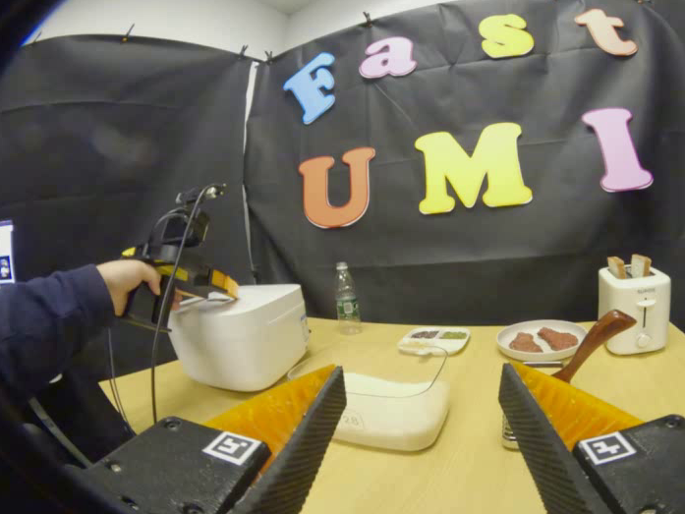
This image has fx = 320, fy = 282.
The picture puts the surface at (586, 373) at a depth of 38.4 cm.
The range from the camera to the surface at (588, 216) is 67.0 cm.
Relative to the camera, the surface at (493, 309) sits at a depth of 85.5 cm.
Along the optical axis, the surface at (436, 30) lies beyond the surface at (551, 334) by 32.5 cm.
In the real scene, the surface at (395, 310) and the surface at (586, 373) are separated by 69.6 cm, point to point.
